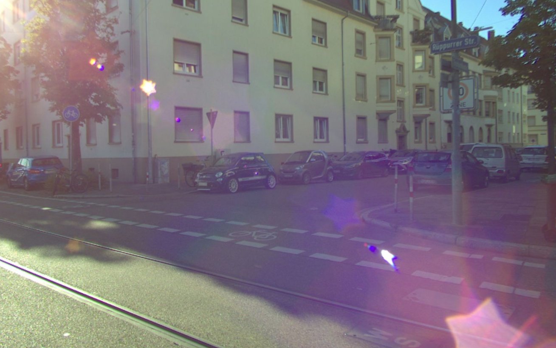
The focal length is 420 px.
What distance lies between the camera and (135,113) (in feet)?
60.3

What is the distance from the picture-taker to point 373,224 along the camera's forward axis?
342 inches

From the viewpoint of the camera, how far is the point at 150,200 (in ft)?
44.1

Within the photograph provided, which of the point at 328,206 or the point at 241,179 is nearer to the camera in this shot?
the point at 328,206

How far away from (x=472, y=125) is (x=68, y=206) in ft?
163

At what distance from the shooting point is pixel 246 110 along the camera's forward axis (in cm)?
2326

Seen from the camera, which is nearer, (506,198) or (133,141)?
(506,198)

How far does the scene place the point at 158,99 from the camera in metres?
18.8

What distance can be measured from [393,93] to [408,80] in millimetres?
5585

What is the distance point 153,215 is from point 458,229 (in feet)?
21.0

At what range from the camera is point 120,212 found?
418 inches

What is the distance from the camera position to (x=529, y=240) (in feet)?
22.4

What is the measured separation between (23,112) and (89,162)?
467 inches

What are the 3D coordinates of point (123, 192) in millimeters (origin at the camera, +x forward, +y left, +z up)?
(15904, 5983, -727)

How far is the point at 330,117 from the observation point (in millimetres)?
29589

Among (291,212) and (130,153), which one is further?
(130,153)

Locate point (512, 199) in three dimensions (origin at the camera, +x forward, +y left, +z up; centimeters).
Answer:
(1211, -615, -64)

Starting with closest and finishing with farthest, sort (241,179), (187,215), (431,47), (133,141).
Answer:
1. (431,47)
2. (187,215)
3. (241,179)
4. (133,141)

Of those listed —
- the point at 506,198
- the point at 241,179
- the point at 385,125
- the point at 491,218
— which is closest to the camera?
the point at 491,218

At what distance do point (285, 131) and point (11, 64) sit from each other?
22.2 metres

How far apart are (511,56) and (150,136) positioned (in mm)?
16622

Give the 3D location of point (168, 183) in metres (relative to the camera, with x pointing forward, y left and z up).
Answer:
(18.94, 5.00, -0.44)

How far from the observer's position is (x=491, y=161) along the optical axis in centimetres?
1971
